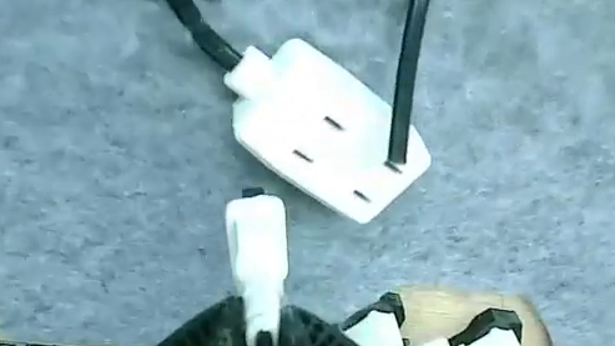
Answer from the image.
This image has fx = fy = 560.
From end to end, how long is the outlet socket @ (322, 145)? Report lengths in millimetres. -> approx. 55 millimetres
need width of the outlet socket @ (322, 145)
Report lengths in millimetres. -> approx. 32 millimetres
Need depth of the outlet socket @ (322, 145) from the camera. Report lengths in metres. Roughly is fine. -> approx. 0.15 metres
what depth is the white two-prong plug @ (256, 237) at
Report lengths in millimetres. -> approx. 138 millimetres
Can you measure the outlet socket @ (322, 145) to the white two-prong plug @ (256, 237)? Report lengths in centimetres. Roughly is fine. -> approx. 3 centimetres
